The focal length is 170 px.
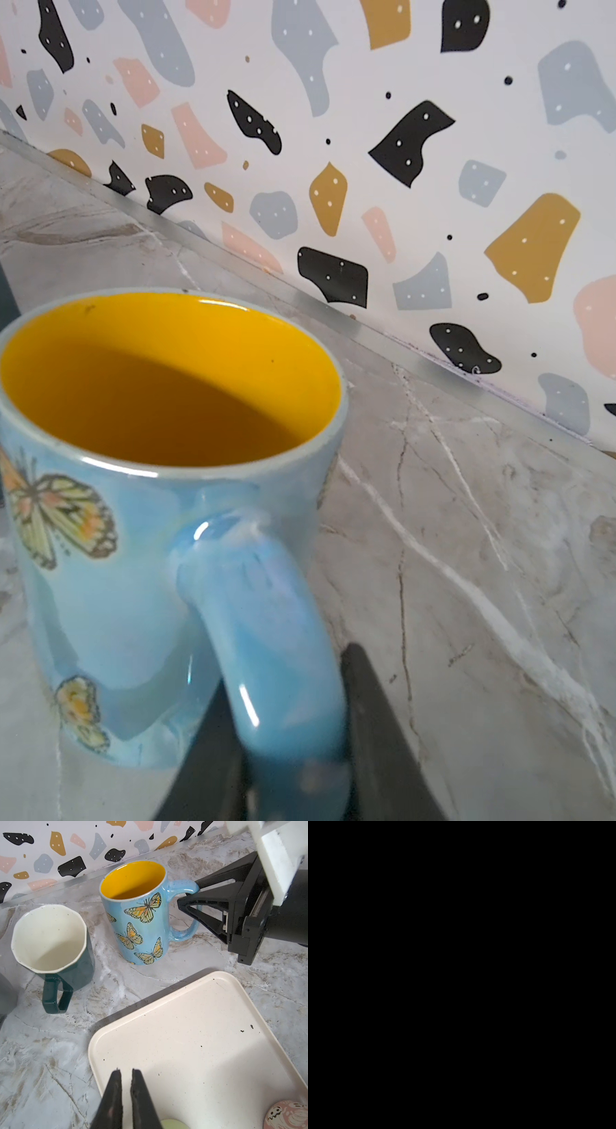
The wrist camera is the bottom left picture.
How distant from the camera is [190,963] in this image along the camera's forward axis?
0.331 meters

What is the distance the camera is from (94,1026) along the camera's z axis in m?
0.264

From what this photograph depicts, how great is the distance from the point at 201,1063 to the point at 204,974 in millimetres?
138

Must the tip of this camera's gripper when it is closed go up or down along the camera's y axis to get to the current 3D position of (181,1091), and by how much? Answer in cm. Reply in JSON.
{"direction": "down", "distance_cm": 10.4}

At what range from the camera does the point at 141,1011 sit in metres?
0.279

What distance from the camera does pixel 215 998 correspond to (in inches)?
12.32

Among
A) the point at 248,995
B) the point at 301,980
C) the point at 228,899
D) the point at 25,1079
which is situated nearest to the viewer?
the point at 228,899

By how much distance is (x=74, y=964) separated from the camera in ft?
0.596

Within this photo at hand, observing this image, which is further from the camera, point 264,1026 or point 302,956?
point 302,956

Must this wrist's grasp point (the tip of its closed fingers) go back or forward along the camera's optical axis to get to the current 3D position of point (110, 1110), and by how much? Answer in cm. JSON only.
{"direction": "back", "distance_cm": 2.8}

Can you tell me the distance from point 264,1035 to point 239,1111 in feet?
0.380

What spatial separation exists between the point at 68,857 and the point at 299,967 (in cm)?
48.5

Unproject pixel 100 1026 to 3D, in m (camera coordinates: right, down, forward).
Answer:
(-0.087, 0.078, 0.265)

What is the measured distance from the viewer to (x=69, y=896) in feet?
1.101

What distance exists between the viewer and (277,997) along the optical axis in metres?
0.338

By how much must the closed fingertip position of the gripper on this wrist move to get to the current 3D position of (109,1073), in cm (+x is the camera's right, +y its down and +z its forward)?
(-5.1, 8.1, 15.2)

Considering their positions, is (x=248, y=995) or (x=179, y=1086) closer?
(x=179, y=1086)

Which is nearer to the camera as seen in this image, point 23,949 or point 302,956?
point 23,949

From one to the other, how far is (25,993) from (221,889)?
309 millimetres

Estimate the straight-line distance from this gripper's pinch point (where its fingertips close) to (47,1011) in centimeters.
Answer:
13.7

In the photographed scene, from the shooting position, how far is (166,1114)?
0.242m

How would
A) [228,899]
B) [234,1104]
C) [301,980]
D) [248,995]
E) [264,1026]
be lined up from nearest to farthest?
1. [228,899]
2. [234,1104]
3. [264,1026]
4. [248,995]
5. [301,980]

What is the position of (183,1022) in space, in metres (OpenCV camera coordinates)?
(0.045, 0.073, 0.289)

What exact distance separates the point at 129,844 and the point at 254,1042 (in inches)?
17.28

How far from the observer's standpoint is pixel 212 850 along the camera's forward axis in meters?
0.440

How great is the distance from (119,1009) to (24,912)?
0.845 ft

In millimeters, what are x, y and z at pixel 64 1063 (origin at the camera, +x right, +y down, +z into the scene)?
(-135, 125, 238)
